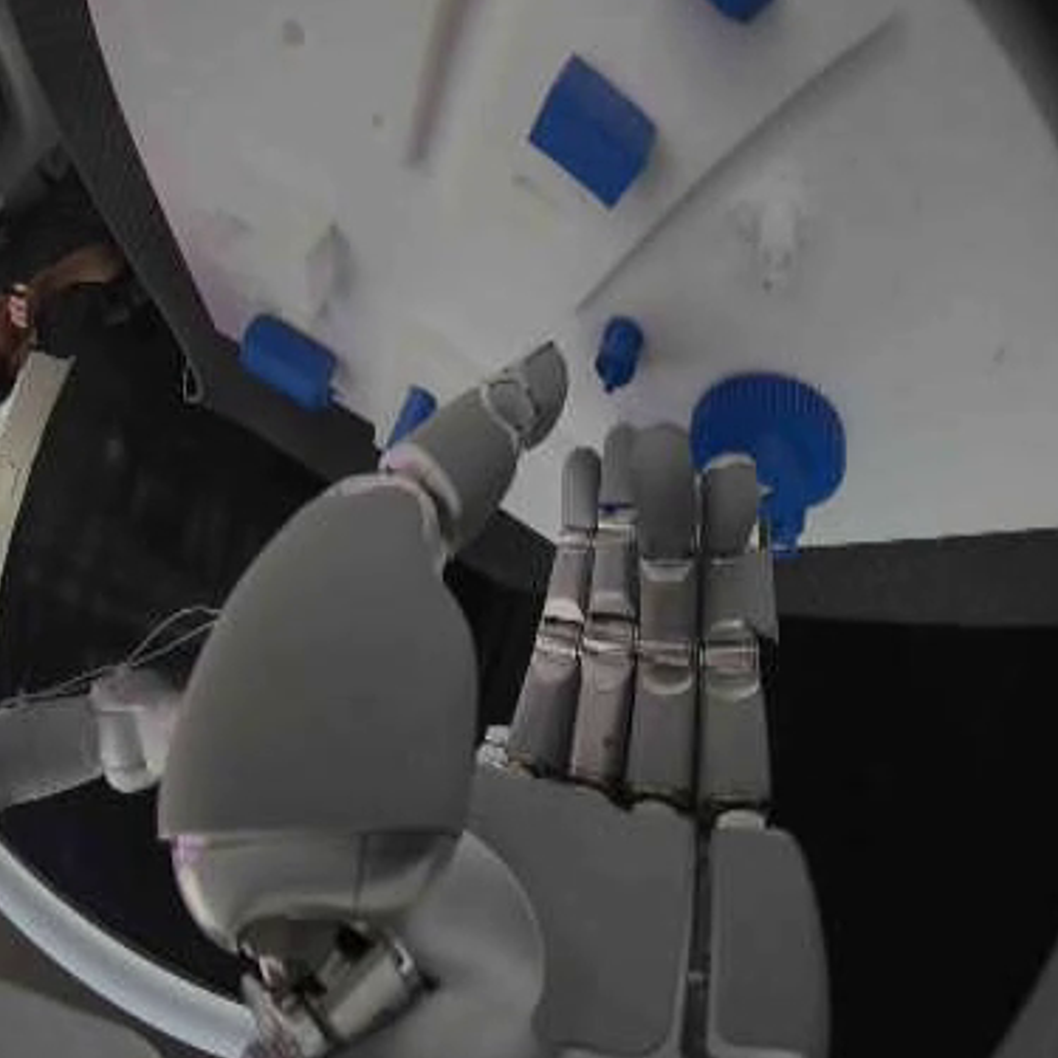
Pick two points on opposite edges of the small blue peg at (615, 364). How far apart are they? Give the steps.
Real size ≈ 2.2 cm
Edge pixels: (609, 391), (628, 318)
Size in pixels = sqrt((628 - 609)^2 + (391 - 318)^2) = 75 px
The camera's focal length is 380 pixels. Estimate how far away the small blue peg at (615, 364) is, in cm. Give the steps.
Distance = focal length * real size / size in pixels = 380 * 2.2 / 75 = 11.1 cm
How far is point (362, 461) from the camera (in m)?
0.440
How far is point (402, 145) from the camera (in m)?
0.084
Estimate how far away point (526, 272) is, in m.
0.114
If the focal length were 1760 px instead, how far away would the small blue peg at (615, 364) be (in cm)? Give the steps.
Distance = focal length * real size / size in pixels = 1760 * 2.2 / 75 = 51.6 cm
